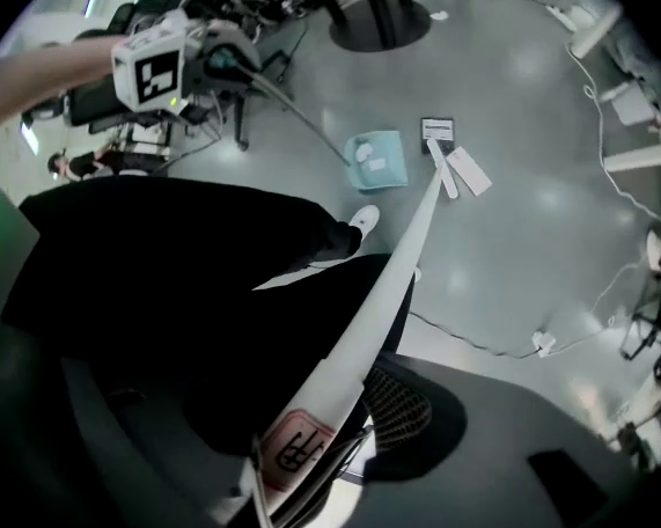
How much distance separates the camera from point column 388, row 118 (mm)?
I'd estimate 664 millimeters.
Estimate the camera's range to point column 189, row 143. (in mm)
Somewhere near 1333 millimeters.
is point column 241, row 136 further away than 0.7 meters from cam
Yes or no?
yes
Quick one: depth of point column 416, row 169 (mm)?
Point column 416, row 169 sits about 689 millimeters away.
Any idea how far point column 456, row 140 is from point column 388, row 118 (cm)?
About 32.9 centimeters apart.
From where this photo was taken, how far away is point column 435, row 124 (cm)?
The depth is 59.0 centimeters.
